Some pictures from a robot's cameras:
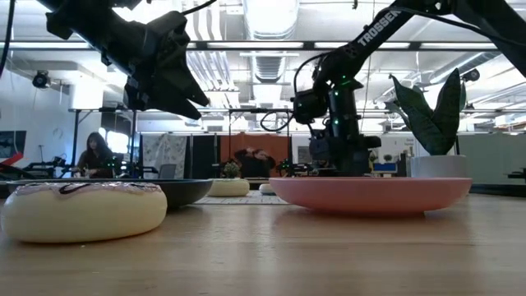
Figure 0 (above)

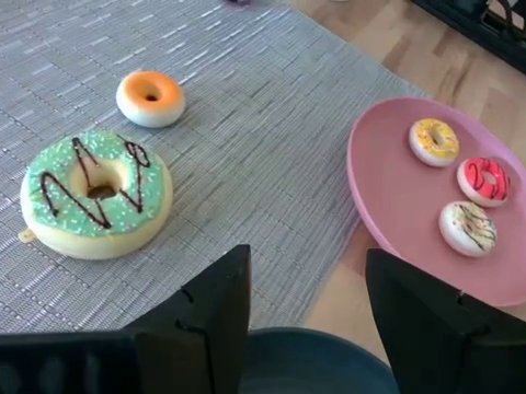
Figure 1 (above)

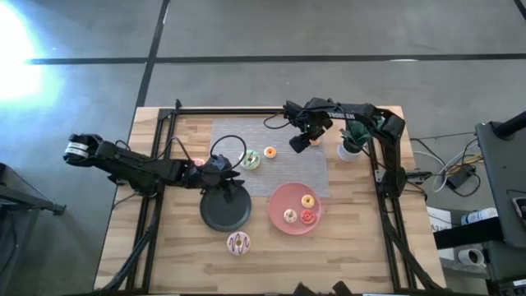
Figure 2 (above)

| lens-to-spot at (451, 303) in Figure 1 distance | 6.8 centimetres |
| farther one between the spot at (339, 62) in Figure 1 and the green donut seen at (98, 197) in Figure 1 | The spot at (339, 62) in Figure 1 |
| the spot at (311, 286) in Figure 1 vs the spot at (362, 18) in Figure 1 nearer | The spot at (311, 286) in Figure 1 |
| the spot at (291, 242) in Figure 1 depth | 25.5 centimetres |
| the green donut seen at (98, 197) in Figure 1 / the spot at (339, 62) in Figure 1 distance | 28.5 centimetres |
